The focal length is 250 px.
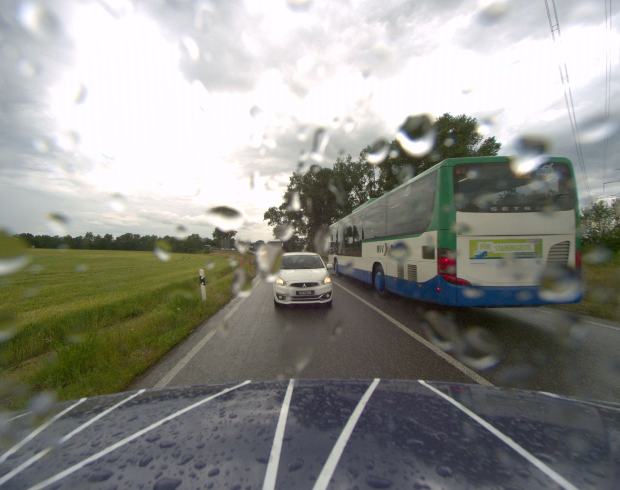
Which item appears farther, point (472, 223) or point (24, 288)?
point (24, 288)

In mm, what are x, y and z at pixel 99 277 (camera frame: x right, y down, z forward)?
(-17039, 2634, 18909)

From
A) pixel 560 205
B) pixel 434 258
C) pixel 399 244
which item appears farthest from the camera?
pixel 399 244

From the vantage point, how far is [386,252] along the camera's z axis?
6.95 metres

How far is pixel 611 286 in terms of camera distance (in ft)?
11.0

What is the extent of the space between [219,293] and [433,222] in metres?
7.57

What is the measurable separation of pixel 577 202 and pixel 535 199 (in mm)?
547

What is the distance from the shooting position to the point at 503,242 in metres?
3.36

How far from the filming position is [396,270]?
639 cm

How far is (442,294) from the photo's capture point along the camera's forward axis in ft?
14.9

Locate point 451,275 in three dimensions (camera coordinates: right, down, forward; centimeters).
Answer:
(229, 50, 426)

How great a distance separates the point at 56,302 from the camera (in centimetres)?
983

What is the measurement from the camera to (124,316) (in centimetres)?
833

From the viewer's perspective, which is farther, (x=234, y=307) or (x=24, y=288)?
(x=24, y=288)

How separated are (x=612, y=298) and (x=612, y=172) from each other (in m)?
2.15

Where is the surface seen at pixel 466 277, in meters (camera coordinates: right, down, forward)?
(2.35, 0.50, 3.96)

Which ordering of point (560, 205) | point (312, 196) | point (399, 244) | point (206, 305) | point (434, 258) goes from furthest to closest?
point (312, 196), point (206, 305), point (399, 244), point (434, 258), point (560, 205)

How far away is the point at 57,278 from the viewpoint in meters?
18.1

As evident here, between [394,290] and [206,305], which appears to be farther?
[206,305]

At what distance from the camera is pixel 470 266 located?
152 inches

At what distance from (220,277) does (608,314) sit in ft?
71.7

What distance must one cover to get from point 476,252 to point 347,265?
7730mm

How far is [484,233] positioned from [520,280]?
2.38 feet
